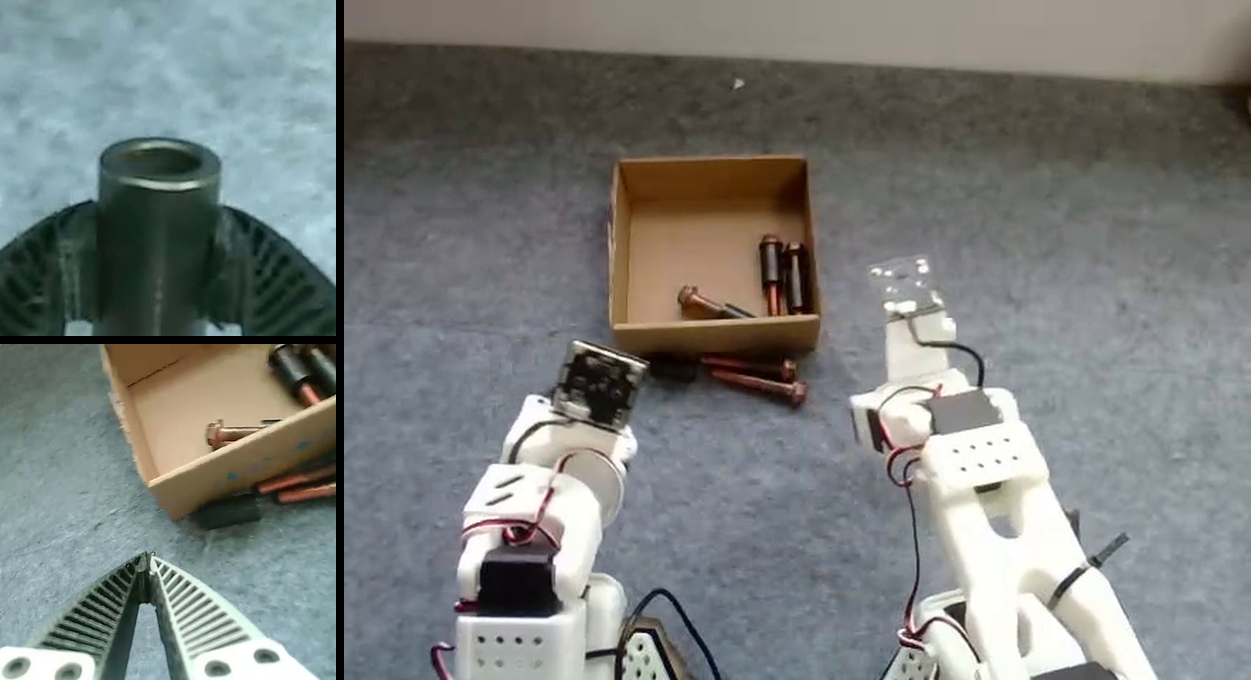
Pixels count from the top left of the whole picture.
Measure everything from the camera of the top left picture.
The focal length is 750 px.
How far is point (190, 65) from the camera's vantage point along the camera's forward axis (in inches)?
6.10

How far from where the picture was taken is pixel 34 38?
156mm

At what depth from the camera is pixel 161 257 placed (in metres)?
0.105

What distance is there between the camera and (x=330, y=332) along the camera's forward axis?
9.6 centimetres

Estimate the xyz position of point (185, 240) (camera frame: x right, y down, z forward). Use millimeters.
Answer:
(2, 10, 105)

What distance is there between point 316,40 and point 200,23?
0.080 ft

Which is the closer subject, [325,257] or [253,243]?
[253,243]

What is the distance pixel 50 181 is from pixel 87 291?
0.171 feet

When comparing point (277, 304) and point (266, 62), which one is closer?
point (277, 304)

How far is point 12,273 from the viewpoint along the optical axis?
105mm

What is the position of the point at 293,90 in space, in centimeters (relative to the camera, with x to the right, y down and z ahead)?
(2.6, -1.6, 15.5)

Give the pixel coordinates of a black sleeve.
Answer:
(158, 178)

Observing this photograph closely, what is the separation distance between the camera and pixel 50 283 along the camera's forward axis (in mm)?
105

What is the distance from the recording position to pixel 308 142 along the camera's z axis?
156 mm

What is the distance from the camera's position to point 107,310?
11.3 cm

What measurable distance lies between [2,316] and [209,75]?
0.075m
